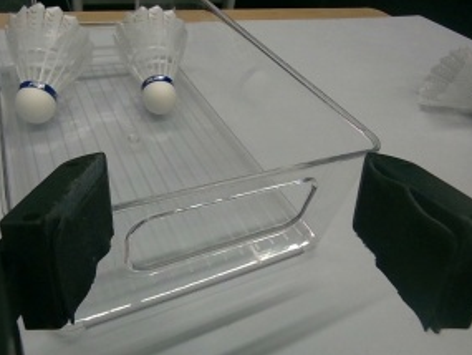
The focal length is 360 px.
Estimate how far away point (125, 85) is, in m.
0.317
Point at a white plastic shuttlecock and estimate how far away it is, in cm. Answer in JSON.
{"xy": [48, 42], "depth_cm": 25.3}
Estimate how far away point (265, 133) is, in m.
0.258
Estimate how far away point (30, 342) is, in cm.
15.5
